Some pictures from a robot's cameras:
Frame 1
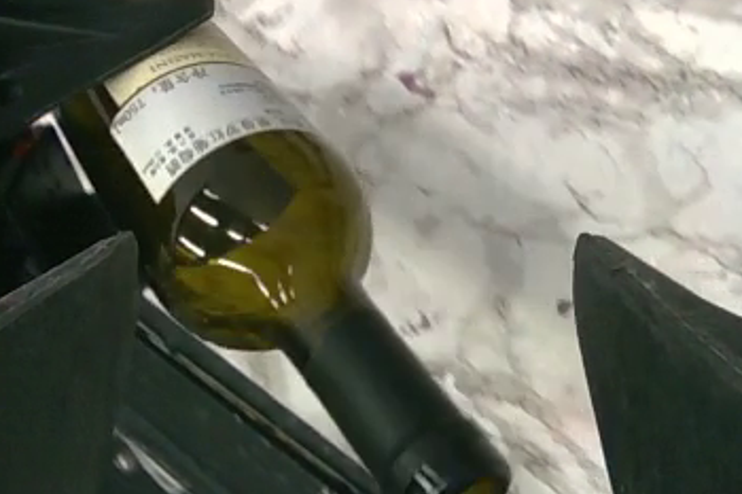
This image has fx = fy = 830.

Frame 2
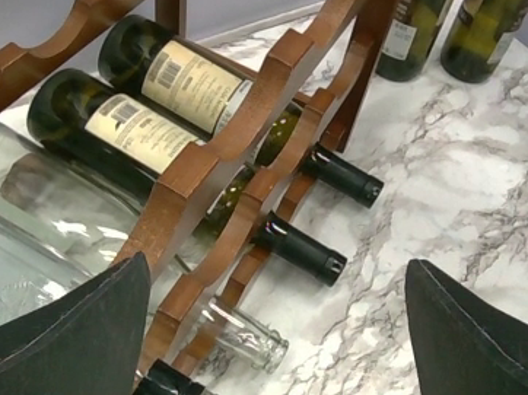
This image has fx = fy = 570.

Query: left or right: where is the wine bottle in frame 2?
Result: Left.
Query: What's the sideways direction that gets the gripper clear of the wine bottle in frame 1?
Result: Right.
